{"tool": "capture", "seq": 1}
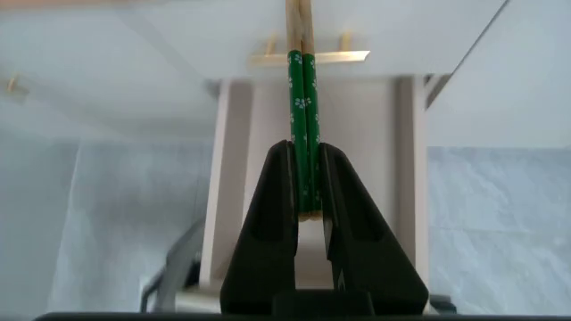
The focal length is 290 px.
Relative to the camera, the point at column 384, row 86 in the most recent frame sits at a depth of 600 millimetres.
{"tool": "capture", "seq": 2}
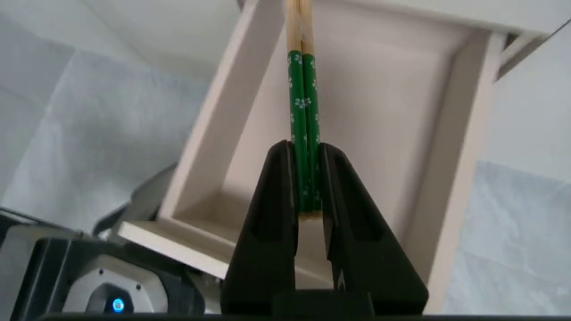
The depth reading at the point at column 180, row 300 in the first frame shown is 454 millimetres.
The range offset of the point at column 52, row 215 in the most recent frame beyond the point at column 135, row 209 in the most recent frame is 314 millimetres.
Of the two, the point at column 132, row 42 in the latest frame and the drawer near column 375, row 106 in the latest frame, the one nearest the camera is the drawer near column 375, row 106 in the latest frame.
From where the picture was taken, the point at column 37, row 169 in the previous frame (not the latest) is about 1038 millimetres away.
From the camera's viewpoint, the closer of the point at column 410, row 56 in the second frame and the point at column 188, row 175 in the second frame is the point at column 188, row 175 in the second frame.
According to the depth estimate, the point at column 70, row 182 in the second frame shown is 1001 millimetres from the camera.
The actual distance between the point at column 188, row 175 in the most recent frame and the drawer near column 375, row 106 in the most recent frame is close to 333 millimetres.
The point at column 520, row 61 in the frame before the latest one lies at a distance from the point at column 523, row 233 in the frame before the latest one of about 667 millimetres.
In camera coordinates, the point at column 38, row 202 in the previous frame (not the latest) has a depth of 1055 millimetres.
